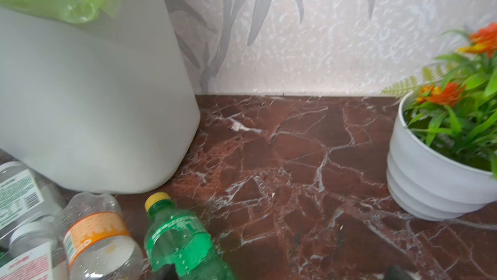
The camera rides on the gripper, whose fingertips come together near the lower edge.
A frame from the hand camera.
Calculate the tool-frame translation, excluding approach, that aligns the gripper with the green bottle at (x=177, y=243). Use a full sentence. To line the gripper up with the green bottle at (x=177, y=243) in its own frame, it should move 99 millimetres left and 84 millimetres down.
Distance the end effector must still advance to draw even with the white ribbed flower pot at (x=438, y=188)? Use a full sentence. The axial distance from the jaws to the white ribbed flower pot is 109 millimetres.
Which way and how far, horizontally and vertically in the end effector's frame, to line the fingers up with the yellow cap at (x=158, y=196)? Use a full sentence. To line the gripper up with the yellow cap at (x=158, y=196) in its own frame, it should move 150 millimetres left and 80 millimetres down.
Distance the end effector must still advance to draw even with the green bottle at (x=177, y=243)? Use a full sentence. The axial distance from the jaws to the green bottle at (x=177, y=243) is 93 millimetres.
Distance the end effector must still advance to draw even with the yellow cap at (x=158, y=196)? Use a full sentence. The axial distance from the jaws to the yellow cap at (x=158, y=196) is 160 millimetres.
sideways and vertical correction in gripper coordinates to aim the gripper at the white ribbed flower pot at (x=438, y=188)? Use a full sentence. The sideways and vertical offset from the gripper's axis to the white ribbed flower pot at (x=438, y=188) is 161 millimetres right and 34 millimetres down.
